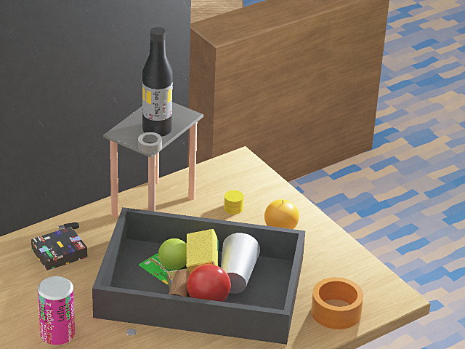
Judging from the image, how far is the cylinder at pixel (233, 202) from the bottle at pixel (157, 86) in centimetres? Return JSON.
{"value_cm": 34}
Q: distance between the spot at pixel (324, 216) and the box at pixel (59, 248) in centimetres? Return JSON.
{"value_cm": 58}
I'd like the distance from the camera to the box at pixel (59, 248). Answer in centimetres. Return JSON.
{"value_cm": 282}
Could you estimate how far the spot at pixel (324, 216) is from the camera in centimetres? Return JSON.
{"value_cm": 299}
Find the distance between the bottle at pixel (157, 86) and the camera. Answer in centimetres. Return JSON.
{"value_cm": 276}
